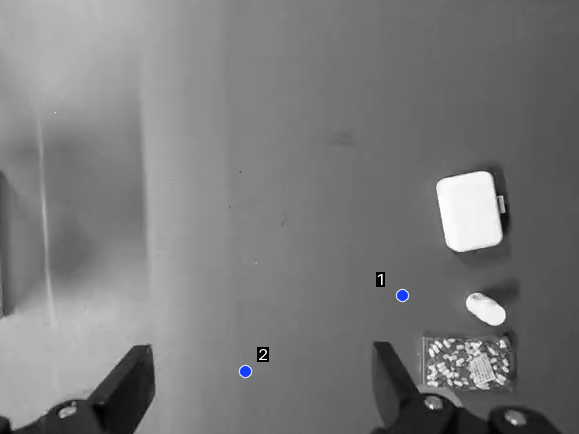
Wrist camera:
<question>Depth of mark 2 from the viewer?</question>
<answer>59.1 centimeters</answer>
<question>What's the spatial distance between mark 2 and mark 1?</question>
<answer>27.1 centimeters</answer>
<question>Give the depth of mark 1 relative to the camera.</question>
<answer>57.7 centimeters</answer>
